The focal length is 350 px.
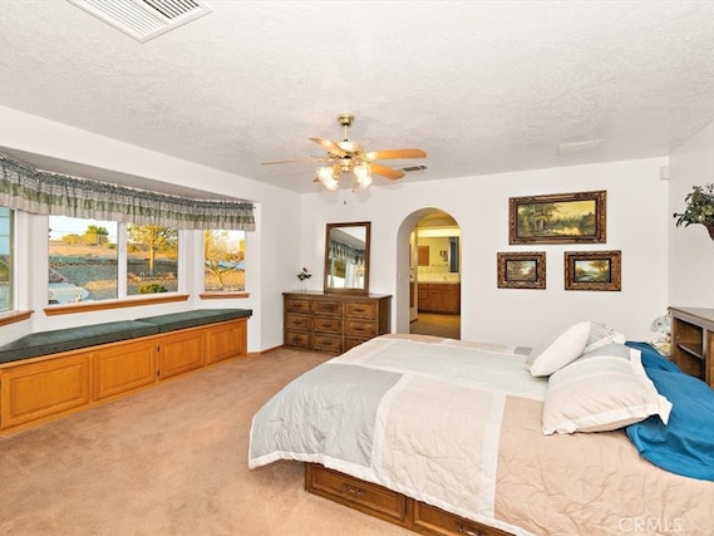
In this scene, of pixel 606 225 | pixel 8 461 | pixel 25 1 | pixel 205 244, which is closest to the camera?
pixel 25 1

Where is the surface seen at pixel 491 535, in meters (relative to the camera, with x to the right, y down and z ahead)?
(0.63, 1.26, 1.67)

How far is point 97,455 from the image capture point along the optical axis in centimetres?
244

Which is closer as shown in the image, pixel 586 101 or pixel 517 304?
pixel 586 101

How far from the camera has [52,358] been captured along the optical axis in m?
2.95

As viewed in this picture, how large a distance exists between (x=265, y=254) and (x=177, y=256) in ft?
4.05

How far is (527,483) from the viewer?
155 centimetres

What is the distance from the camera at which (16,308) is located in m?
3.26

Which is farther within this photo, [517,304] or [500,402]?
[517,304]

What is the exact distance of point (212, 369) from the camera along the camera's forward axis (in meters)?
4.43

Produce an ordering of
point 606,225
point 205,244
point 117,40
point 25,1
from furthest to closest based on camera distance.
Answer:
point 205,244 → point 606,225 → point 117,40 → point 25,1

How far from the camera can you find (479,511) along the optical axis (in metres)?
1.60

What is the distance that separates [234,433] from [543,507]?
2.24 meters

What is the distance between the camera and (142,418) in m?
3.03

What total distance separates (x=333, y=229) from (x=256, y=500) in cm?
434

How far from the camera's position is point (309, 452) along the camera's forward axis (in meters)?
2.00

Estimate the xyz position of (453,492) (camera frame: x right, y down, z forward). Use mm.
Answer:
(447, 1050, 1652)

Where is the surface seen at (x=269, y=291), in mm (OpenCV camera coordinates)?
(-1379, 372, 5366)

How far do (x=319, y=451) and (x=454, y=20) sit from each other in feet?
7.77

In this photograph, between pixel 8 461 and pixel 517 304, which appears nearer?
pixel 8 461

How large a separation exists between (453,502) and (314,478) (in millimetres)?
863

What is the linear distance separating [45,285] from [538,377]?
4.62 metres

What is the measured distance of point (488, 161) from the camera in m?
4.18
